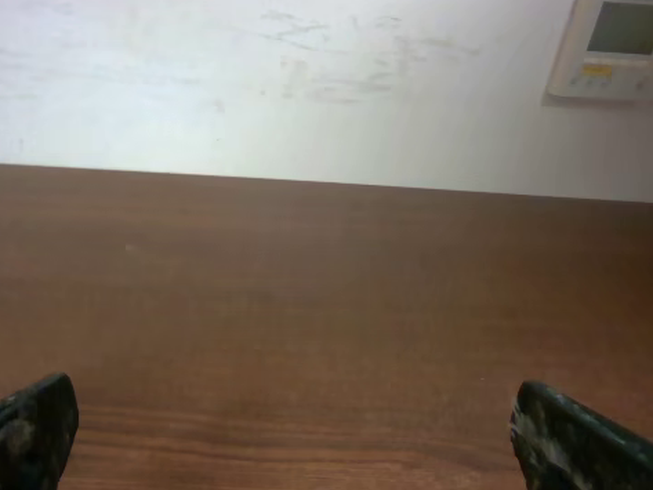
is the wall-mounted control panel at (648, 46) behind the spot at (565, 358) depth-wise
Yes.
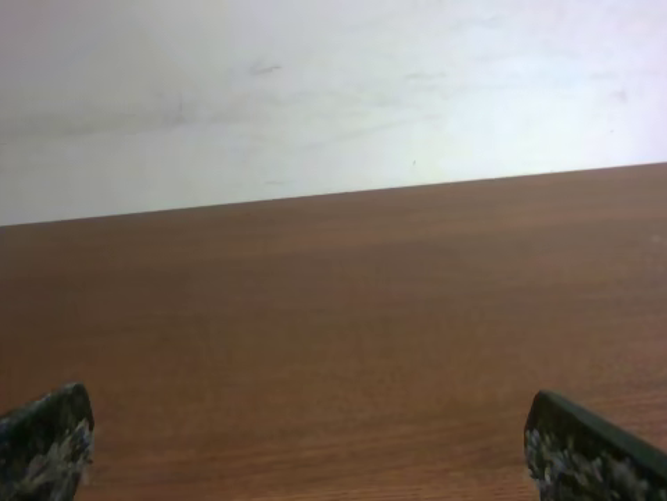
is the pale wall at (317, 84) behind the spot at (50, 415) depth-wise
Yes.
